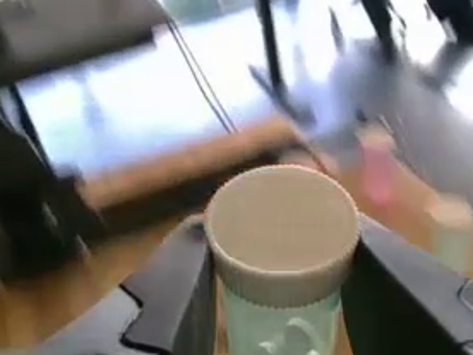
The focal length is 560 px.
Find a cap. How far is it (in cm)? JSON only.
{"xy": [280, 220], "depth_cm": 9.4}
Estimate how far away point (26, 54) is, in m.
0.967
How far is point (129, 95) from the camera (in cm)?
323.7
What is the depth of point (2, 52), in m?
0.995
